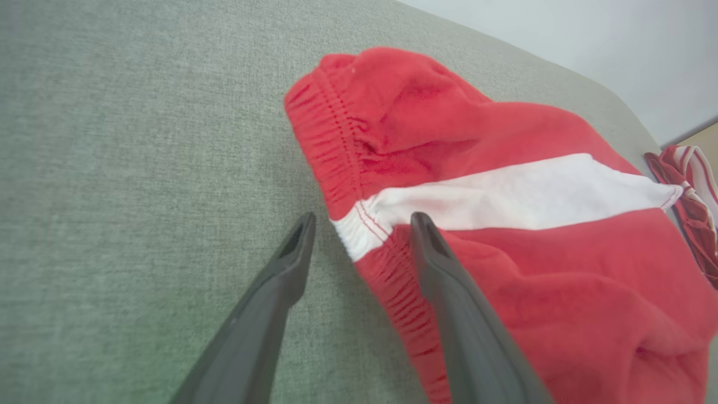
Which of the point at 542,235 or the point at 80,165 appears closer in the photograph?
the point at 80,165

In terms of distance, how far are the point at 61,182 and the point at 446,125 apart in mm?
148

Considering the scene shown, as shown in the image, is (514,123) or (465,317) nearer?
(465,317)

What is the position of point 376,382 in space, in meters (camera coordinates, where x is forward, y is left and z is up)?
(0.113, -0.007, -0.072)

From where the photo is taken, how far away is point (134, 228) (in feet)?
0.324

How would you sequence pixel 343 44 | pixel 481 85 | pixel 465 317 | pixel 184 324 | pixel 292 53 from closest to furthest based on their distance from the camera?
pixel 465 317 → pixel 184 324 → pixel 292 53 → pixel 343 44 → pixel 481 85

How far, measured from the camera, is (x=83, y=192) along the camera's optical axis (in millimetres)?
96

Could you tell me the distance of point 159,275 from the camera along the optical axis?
9.6 centimetres

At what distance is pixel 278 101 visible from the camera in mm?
147

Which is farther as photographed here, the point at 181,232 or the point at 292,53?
the point at 292,53

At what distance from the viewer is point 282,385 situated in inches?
3.82

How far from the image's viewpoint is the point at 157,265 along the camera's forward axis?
0.097 metres

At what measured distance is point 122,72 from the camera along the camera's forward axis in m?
0.121

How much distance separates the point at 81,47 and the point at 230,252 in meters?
0.124

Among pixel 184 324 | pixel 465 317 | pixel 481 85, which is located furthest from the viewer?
pixel 481 85

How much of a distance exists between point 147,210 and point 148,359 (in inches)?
2.12

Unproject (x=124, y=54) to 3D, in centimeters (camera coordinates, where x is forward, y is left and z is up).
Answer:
(12.5, 11.4, 7.8)

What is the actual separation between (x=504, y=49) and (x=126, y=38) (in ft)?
1.270

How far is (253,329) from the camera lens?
6.4 cm

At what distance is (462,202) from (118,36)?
7.50 inches

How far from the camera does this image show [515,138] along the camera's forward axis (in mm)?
134

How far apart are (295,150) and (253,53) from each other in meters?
0.071

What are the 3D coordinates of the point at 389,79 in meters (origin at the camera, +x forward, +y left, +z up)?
(0.099, -0.011, 0.050)
